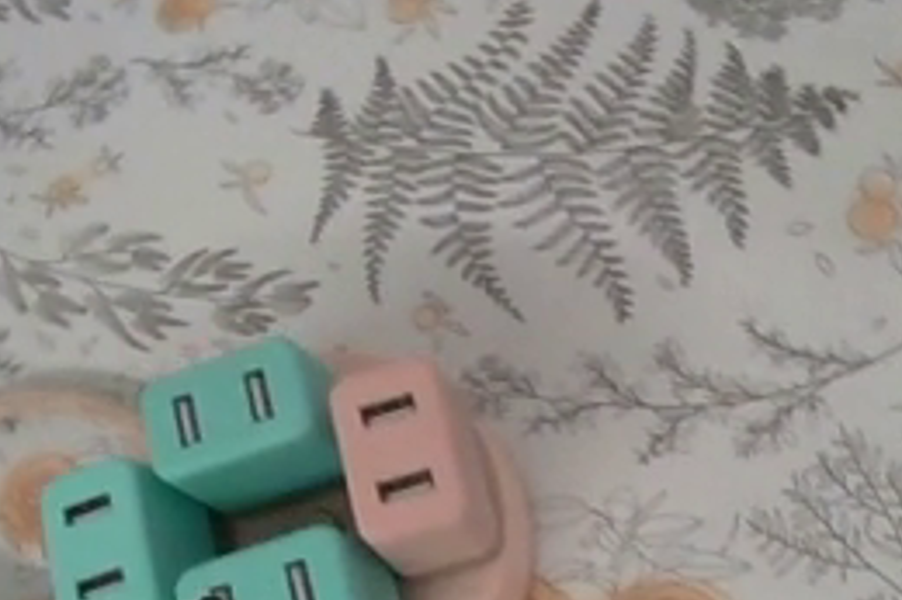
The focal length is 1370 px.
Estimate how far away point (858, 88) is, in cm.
37.6
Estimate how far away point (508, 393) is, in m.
0.377
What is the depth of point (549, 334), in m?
0.379
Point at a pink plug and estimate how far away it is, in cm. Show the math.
Pixel: (414, 466)
Edges: (393, 361), (437, 571)
Size in the image = √((437 − 393)² + (571 − 361)²) = 215 px
True size ≈ 4.9 cm
Depth = focal length × true size / size in the image = 1370 × 4.9 / 215 = 31.2 cm
